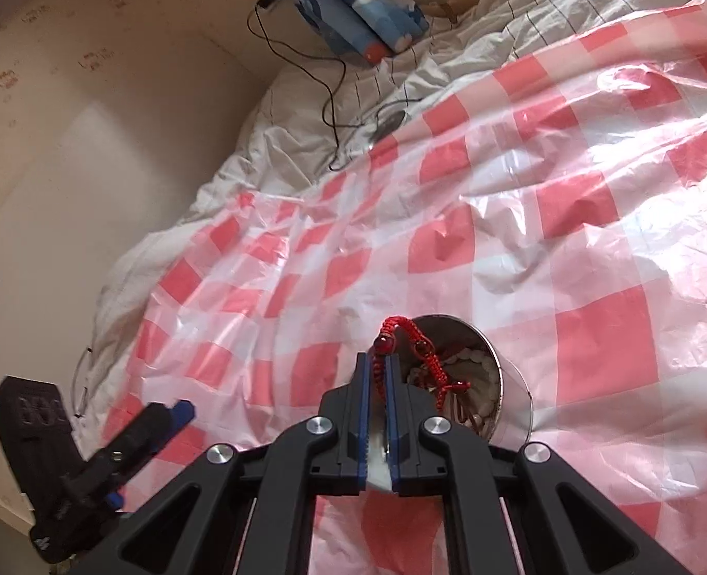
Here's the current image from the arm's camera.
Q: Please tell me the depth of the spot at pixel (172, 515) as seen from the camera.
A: Maybe 5.0 centimeters.
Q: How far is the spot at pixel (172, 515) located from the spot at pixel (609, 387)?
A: Roughly 17.2 centimeters in a straight line.
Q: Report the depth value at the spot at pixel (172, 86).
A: 74.1 centimeters.
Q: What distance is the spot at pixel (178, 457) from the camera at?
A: Around 29.7 centimeters.
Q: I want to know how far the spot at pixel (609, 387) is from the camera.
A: Looks like 10.8 centimeters.
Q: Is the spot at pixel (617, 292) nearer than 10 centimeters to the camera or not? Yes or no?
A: No
